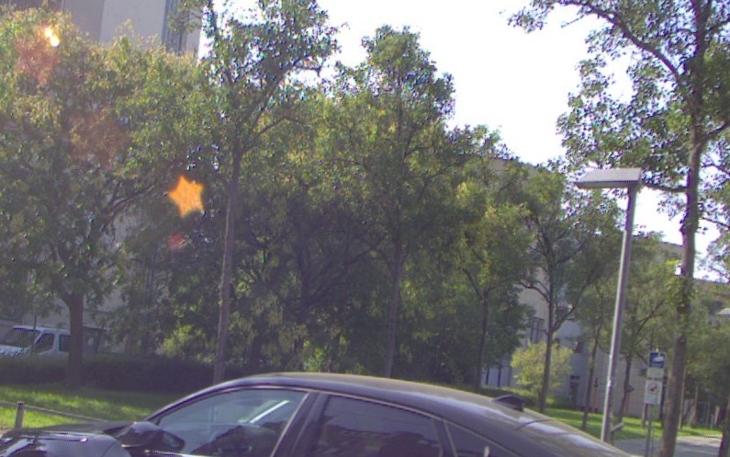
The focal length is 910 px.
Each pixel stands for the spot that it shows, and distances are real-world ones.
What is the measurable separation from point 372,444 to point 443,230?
57.3 feet

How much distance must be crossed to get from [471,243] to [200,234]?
8.56 metres

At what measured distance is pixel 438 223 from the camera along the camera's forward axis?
2113 cm

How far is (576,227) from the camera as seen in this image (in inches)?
1139

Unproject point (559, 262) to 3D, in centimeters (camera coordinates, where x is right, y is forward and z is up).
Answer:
(618, 3020, -116)

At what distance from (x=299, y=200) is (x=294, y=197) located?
146 mm

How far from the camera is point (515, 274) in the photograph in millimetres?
23695

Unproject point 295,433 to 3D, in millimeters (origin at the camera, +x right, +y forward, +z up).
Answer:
(-359, 4561, -1010)

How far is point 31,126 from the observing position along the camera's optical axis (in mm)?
16827

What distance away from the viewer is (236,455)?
489 centimetres

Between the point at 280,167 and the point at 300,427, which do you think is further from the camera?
the point at 280,167

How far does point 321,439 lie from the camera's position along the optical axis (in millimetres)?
4516

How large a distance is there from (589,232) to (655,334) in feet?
59.6

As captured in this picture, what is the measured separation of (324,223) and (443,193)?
277 cm

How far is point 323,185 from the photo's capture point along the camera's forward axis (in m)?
20.5

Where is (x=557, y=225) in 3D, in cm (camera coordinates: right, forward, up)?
(573, 2845, -2)

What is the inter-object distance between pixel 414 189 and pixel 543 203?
453 inches

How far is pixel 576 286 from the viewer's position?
29811 mm

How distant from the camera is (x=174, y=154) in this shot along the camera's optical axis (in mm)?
15045
